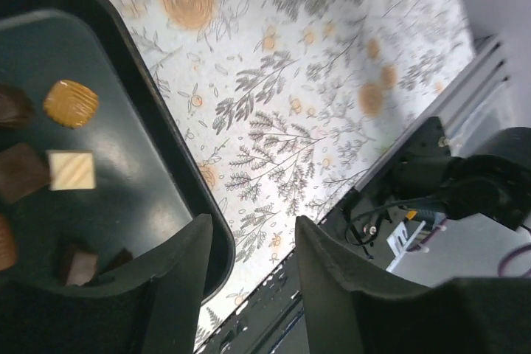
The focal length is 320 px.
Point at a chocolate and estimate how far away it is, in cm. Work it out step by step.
Location: (14, 171)
Endpoints: (3, 151), (25, 195)
Size in the image = √((25 − 3)² + (195 − 151)²) = 49 px
Real size ≈ 2.7 cm
Depth = focal length × real size / size in the image = 320 × 2.7 / 49 = 17.6 cm
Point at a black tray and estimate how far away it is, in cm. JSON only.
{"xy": [23, 43], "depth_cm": 19.3}
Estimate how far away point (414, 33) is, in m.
0.389
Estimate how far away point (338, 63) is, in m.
0.329
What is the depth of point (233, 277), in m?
0.282
